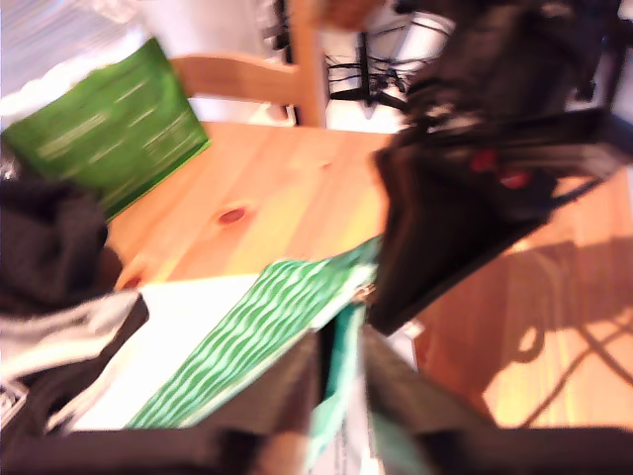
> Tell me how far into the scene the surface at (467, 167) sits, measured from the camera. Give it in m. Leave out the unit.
0.156
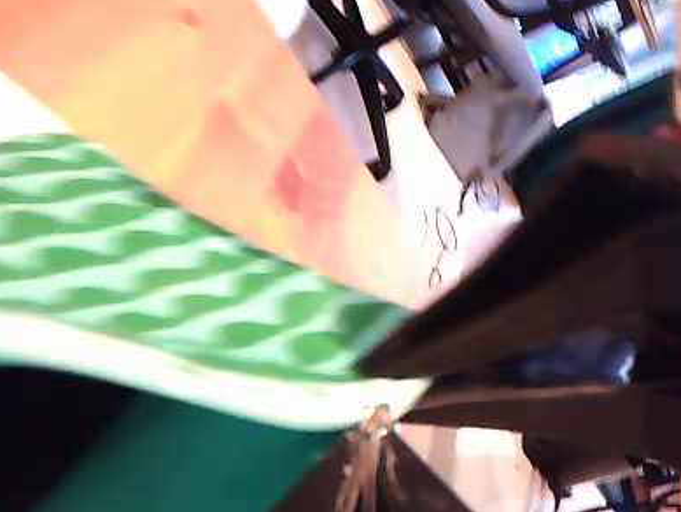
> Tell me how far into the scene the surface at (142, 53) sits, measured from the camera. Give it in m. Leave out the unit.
0.331
